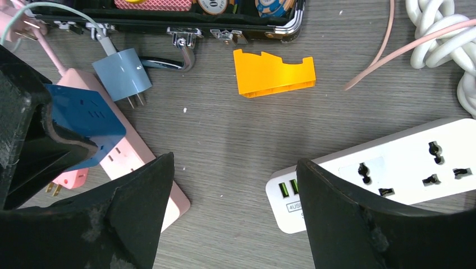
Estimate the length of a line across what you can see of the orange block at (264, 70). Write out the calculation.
True size ~ 6.3 cm
Edges: (236, 74), (313, 65)
Size in pixels = sqrt((313 - 236)**2 + (74 - 65)**2) = 78 px
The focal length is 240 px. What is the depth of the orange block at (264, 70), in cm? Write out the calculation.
Depth = focal length * true size / size in pixels = 240 * 6.3 / 78 = 19.4 cm
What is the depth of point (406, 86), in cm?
20.0
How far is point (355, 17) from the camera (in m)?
0.209
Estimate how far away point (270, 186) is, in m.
0.205
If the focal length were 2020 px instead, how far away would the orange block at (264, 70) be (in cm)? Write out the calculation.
Depth = focal length * true size / size in pixels = 2020 * 6.3 / 78 = 163.2 cm
